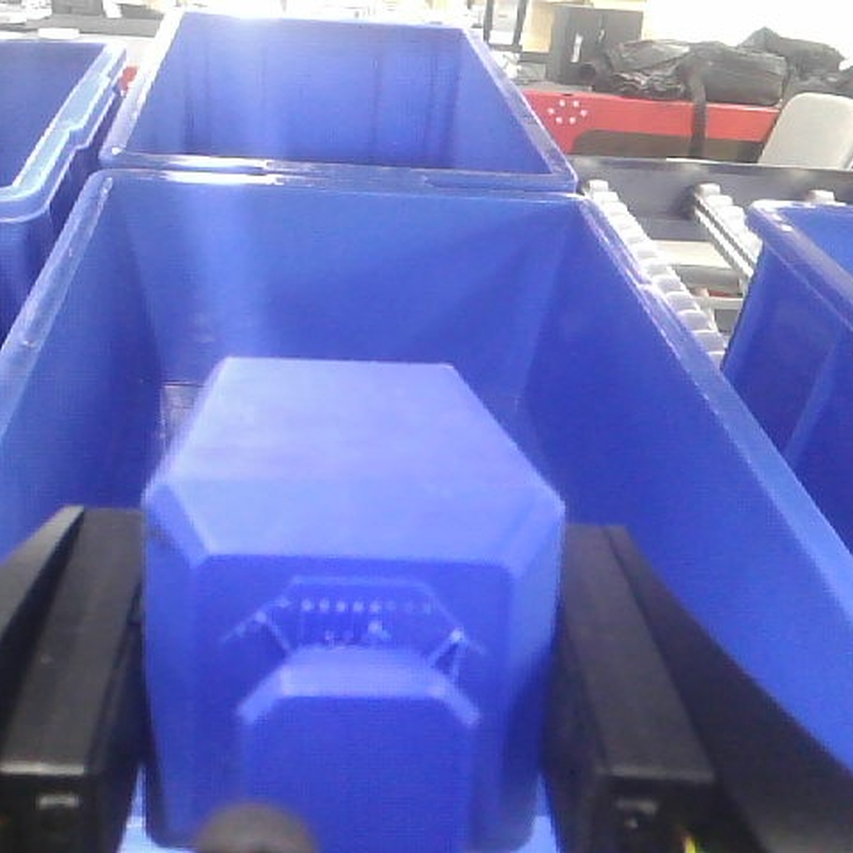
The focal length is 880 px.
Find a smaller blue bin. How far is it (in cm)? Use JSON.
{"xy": [286, 96], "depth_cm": 99.1}
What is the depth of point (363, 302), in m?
0.640
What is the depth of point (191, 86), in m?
0.951
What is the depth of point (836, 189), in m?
1.118
